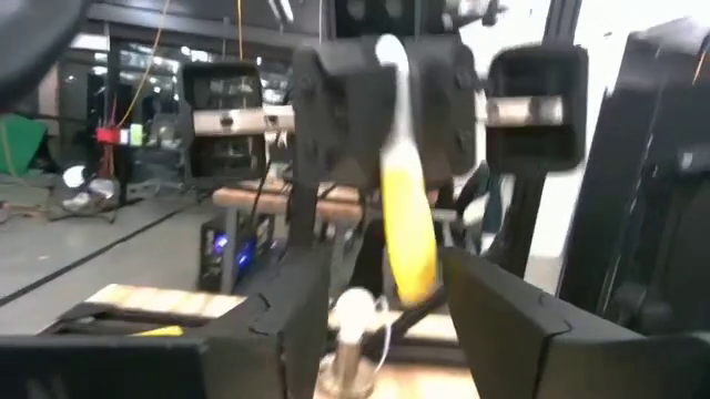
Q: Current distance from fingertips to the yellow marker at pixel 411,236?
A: About 0.012 meters
